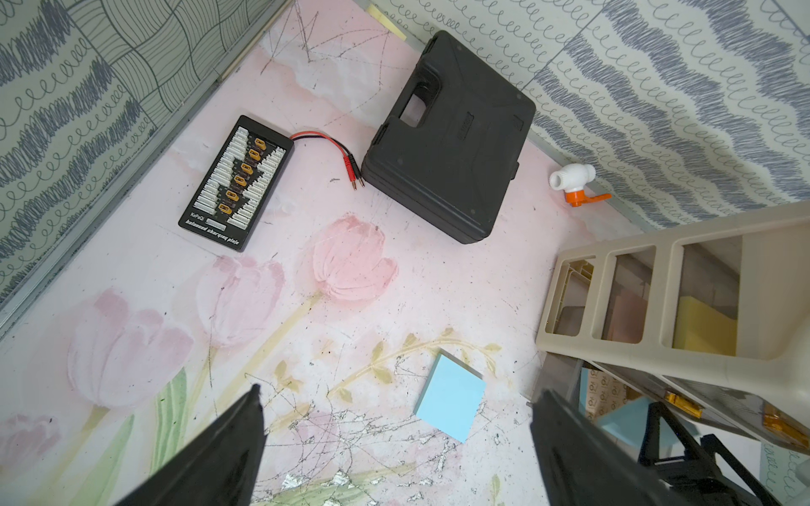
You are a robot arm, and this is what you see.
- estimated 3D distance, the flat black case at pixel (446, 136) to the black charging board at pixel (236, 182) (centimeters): 26.1
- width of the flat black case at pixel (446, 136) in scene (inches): 7.4
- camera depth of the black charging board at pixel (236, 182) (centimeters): 32.9
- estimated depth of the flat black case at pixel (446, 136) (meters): 0.370
